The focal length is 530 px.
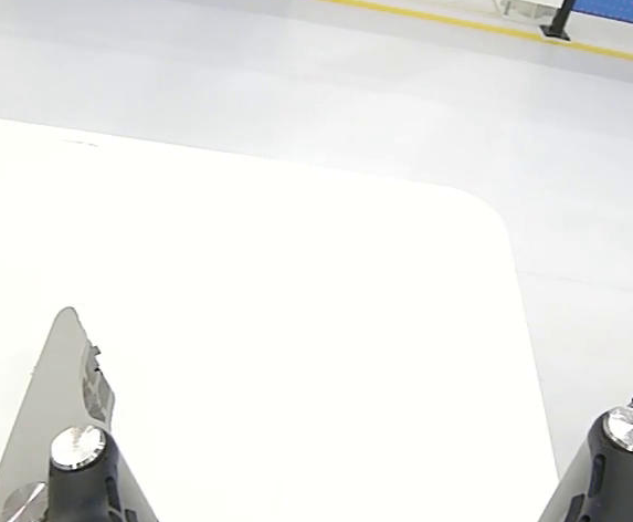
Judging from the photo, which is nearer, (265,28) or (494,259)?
(494,259)

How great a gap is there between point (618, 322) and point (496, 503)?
1300 millimetres

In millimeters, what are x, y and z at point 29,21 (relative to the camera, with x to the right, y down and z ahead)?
(-1116, -920, 2128)

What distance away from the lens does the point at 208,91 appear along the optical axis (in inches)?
74.02

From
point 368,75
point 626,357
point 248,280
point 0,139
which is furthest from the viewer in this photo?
point 368,75

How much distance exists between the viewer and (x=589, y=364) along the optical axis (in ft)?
4.16

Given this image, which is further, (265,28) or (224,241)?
(265,28)

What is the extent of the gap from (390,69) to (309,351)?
1996 millimetres

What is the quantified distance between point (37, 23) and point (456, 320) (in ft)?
7.58

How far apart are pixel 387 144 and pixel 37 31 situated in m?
1.39

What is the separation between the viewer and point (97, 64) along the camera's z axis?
1.94m

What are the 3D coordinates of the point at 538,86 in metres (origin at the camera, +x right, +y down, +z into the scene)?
(0.938, -0.764, 2.223)

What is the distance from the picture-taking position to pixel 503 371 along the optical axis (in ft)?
1.07

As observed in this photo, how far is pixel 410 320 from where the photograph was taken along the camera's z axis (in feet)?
1.15

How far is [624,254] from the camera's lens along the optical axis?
5.030 feet

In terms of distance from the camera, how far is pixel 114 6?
7.446ft

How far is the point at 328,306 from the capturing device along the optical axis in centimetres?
35.5

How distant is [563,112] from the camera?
2.09 meters

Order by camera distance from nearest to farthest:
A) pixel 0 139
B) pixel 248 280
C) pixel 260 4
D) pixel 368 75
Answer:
pixel 248 280
pixel 0 139
pixel 368 75
pixel 260 4

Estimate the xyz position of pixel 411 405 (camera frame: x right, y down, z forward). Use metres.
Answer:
(0.051, 0.084, 0.305)

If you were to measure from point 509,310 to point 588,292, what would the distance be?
1222mm

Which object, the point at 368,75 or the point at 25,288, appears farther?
the point at 368,75

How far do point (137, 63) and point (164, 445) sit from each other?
195.7 centimetres
